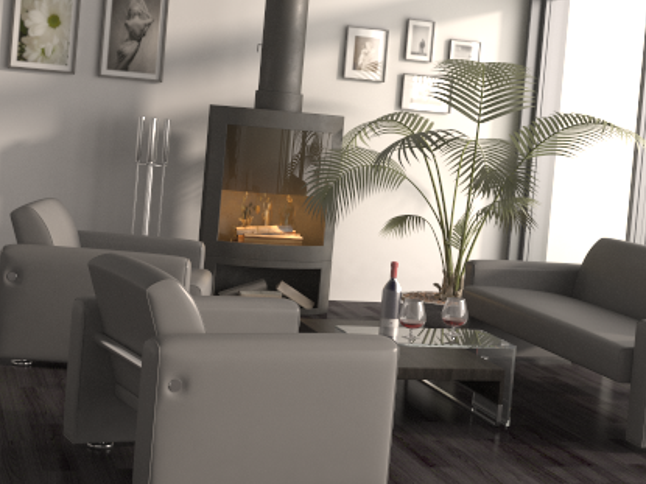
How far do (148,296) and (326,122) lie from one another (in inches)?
168

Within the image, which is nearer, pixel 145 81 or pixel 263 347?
pixel 263 347

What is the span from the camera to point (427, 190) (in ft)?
30.9

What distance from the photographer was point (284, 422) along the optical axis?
440cm

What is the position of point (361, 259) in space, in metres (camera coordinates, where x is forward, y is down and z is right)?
(9.35, 0.11, 0.27)

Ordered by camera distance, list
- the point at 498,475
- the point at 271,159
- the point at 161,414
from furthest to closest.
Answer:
the point at 271,159
the point at 498,475
the point at 161,414

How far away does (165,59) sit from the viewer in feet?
29.0

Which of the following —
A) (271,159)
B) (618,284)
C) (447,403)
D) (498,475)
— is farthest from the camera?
(271,159)

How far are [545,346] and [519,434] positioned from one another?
2.15 ft

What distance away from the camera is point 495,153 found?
9514mm

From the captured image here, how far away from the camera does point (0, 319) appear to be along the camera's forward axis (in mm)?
6369

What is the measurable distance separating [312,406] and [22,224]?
2502mm

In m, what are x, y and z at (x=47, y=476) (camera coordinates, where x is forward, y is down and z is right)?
(4.65, 0.76, -0.89)

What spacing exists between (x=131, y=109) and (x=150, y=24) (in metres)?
0.55

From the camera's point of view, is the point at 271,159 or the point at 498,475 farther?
the point at 271,159

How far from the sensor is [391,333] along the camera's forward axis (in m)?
5.87

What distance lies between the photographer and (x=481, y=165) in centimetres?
950

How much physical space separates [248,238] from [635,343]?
3447 mm

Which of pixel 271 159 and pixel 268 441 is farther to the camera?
pixel 271 159

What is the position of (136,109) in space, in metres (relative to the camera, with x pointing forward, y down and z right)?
(8.84, -0.84, -1.17)

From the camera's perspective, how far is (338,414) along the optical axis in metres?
4.48

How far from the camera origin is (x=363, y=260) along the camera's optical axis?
30.7 feet

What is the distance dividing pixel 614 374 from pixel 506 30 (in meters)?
4.34
